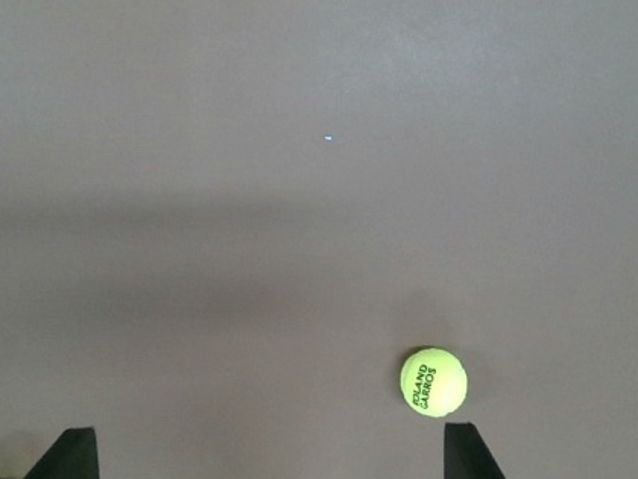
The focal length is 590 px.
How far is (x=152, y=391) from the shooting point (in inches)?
25.96

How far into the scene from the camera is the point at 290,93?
591 mm

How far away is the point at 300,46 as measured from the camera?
0.581 meters

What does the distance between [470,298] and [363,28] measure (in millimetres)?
302

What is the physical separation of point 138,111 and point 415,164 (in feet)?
0.948

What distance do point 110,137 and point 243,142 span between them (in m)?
0.139

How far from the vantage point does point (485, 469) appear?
124mm

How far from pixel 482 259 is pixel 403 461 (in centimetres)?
24.9

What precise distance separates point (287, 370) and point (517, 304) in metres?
0.258

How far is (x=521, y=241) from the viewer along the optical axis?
0.620 metres

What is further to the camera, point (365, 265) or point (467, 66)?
point (365, 265)

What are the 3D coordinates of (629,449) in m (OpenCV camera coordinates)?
(0.349, 0.236, 0.669)

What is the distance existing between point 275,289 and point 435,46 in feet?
0.982

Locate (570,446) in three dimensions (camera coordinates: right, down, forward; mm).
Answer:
(283, 232, 670)

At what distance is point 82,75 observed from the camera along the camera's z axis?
58.8cm

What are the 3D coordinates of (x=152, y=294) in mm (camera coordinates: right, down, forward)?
(-180, 59, 636)

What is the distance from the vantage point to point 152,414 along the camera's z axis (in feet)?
2.183

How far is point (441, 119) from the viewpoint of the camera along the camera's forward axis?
59.5 centimetres

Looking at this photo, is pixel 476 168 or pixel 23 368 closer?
pixel 476 168

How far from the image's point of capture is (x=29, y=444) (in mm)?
674

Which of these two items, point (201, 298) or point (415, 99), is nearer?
point (415, 99)
